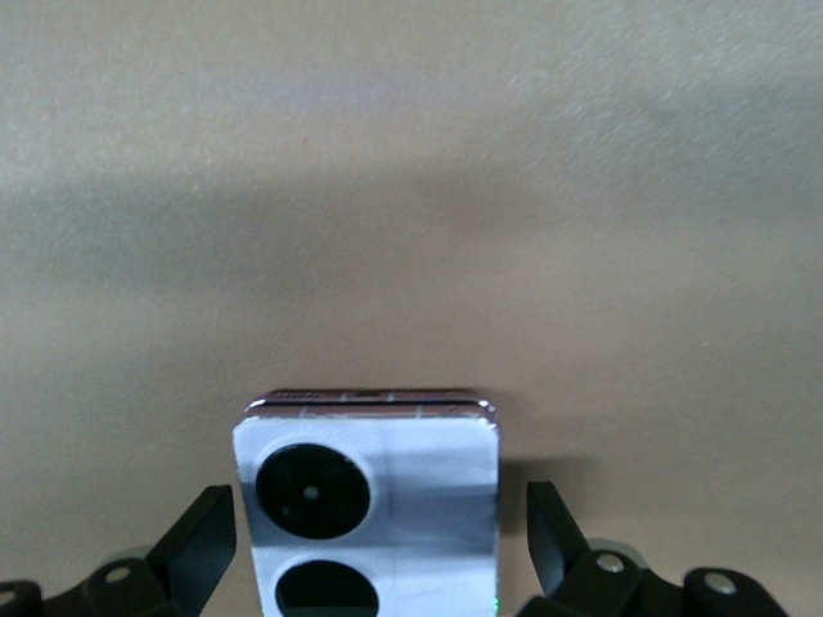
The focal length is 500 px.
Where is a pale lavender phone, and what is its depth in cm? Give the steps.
Position in the image: (367, 495)
Edge pixels: (244, 503), (495, 503)
Size in pixels = 495 - 244 = 251 px
True size ≈ 7.0 cm
Depth = focal length × true size / size in pixels = 500 × 7.0 / 251 = 13.9 cm
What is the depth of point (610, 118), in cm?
12.3
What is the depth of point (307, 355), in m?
0.147
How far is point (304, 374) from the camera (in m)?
0.149
